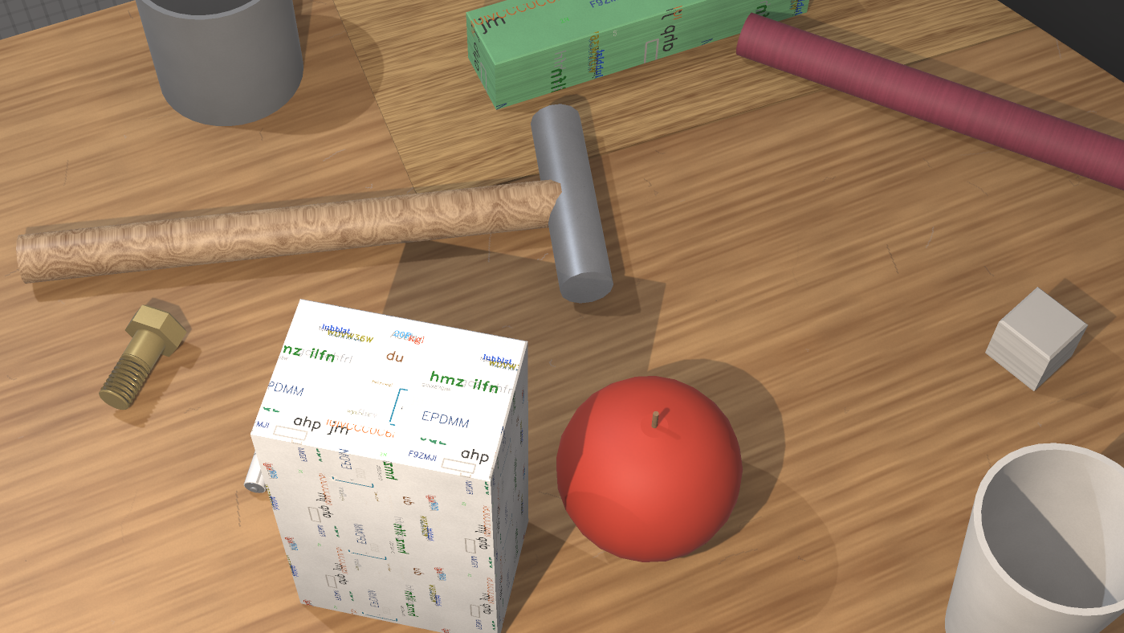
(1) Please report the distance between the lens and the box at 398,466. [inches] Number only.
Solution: 22.8
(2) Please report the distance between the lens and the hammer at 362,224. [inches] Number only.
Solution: 31.4
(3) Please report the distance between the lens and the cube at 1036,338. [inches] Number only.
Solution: 29.9
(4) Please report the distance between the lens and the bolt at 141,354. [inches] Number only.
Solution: 29.9
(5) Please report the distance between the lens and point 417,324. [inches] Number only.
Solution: 24.0
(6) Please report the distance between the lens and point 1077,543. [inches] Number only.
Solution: 26.6
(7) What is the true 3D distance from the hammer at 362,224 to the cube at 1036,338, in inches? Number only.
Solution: 13.2
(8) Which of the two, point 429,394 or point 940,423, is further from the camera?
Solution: point 940,423
